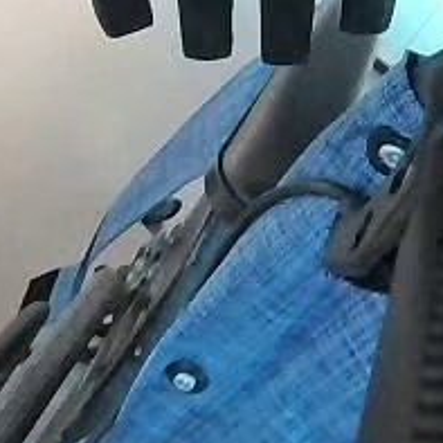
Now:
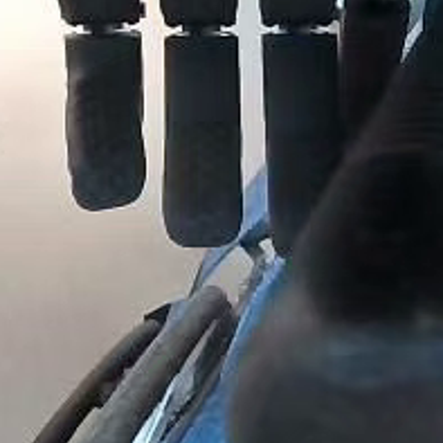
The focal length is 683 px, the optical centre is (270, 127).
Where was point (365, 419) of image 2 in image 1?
on the gripper
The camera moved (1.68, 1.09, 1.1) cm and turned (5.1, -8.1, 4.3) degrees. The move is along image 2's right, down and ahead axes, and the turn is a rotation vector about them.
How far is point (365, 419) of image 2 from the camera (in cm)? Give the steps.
Same point in image 1: it moves with the camera, so can't triangulate
Depth ≈ 4.5 cm
